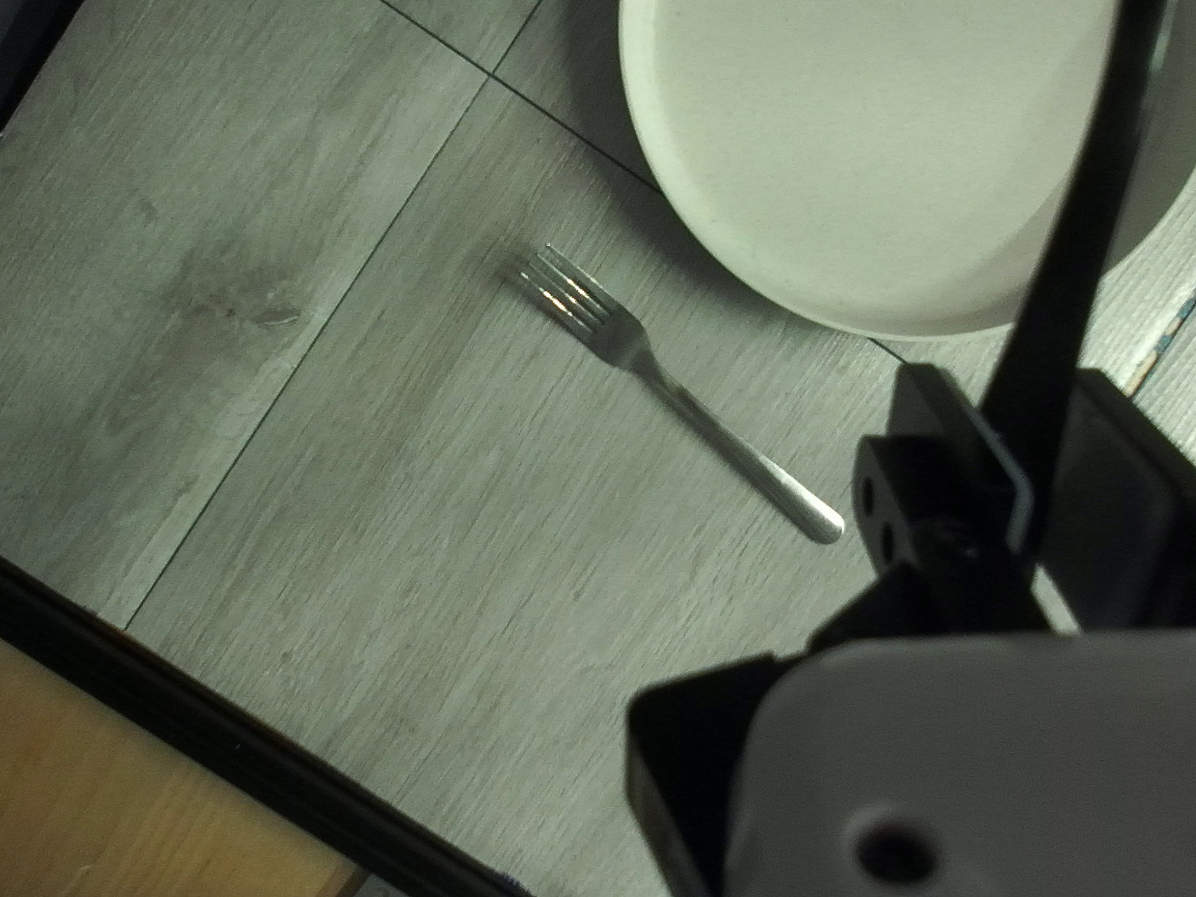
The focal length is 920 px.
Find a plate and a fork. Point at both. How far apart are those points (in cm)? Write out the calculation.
Plate: pixel (863, 106), depth ≈ 39.1 cm
Fork: pixel (563, 285), depth ≈ 39.1 cm
Offset across the image ≈ 14.9 cm
Depth offset = 39.1 - 39.1 = 0.0 cm
Total distance = √(offset across the image² + depth offset²) = √(14.9² + 0.0²) = 14.9 cm
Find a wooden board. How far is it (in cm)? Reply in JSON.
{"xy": [238, 113], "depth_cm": 38.8}
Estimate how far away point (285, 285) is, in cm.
39.4
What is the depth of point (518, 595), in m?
0.41
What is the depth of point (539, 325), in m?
0.40
